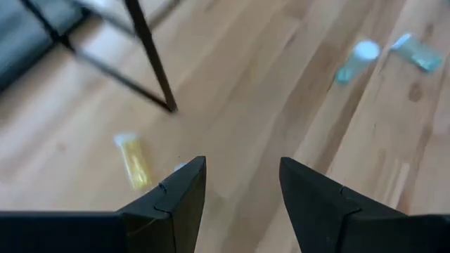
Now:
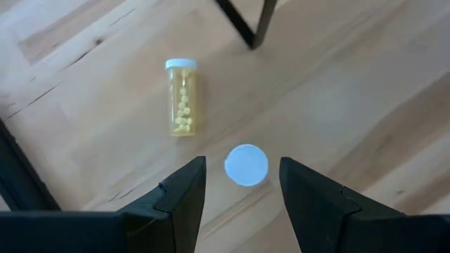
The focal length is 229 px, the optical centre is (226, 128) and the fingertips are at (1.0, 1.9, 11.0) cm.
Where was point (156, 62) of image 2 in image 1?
[108, 145]
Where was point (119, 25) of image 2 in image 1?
[74, 129]
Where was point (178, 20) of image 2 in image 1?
[117, 112]
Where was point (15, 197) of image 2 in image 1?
out of view
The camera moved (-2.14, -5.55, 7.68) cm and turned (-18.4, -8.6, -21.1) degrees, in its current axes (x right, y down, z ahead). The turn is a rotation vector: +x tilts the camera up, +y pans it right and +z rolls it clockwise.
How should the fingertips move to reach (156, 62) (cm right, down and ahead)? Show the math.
Same point in image 1: (108, 145)
Lens distortion: small
With the camera's turn undone = (108, 145) rotated by (18.4, 8.6, 21.1) degrees = (158, 35)
Parallax in y = 35 - 62 = -27 px
Pixels from centre = 35 - 128 = -93 px
Depth = (focal length * move down - pixels from centre * move ahead) / parallax = (229 * (-5.55) - (-93) * 7.68) / (-27) = (-1270.95 - (-714.24)) / (-27) = -556.71 / (-27) = 20.6 cm
Right of the camera = (x - centre x) * depth / focal length = (156 - 226) * 20.6 / 229 = -6.3 cm
Down from the camera = (y - centre y) * depth / focal length = (62 - 128) * 20.6 / 229 = -5.9 cm
Offset = (right, down, depth) - fingertips = (-6.3, -5.9, 20.6) - (1.0, 1.9, 11.0) = (-7.3, -7.8, 9.6) cm
Between the fingers? no
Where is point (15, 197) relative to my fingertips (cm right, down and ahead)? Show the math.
Same point in image 1: out of view, so can't triangulate
Estimated depth ~ 19.7 cm
Right of the camera ~ -18.4 cm
Down from the camera ~ 6.1 cm
Offset = (right, down, depth) - fingertips = (-18.4, 6.1, 19.7) - (1.0, 1.9, 11.0) = (-19.4, 4.2, 8.7) cm
Between the fingers? no
